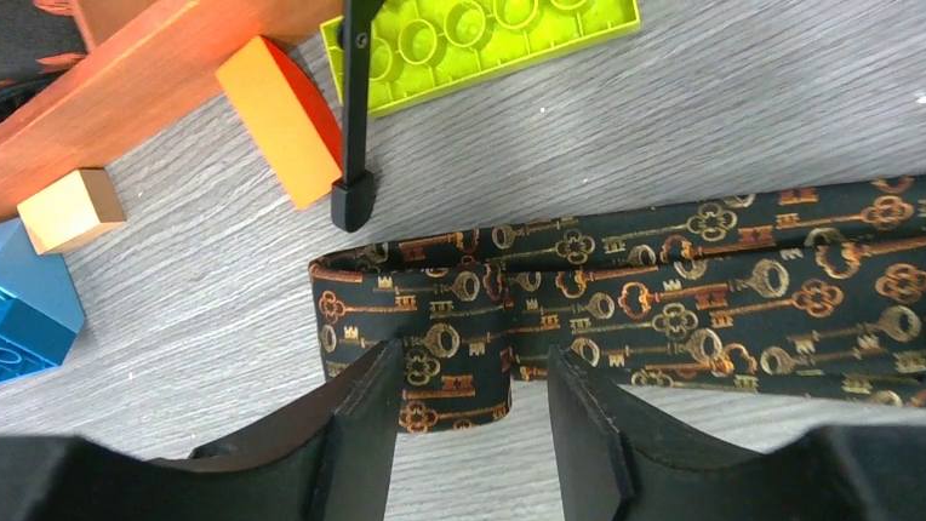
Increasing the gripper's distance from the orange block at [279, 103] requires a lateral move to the right.
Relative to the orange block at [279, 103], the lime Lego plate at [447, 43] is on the right in the image.
